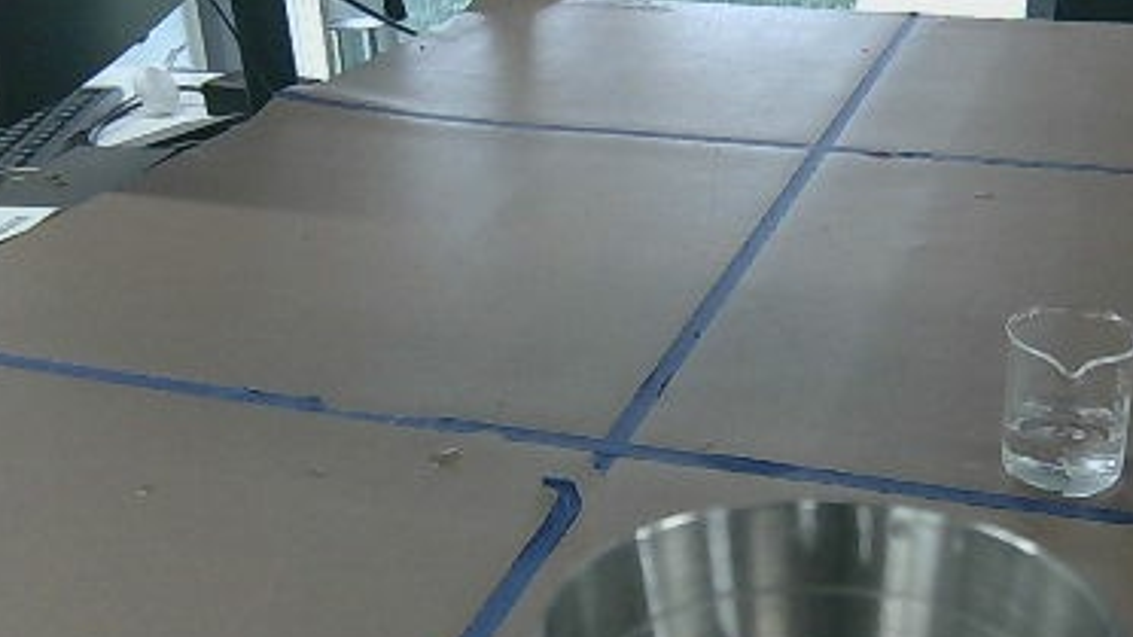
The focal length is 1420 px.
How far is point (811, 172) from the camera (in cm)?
87.2
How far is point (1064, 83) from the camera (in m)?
1.048
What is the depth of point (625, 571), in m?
0.205
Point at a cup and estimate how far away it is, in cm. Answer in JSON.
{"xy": [1067, 437], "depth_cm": 52.6}
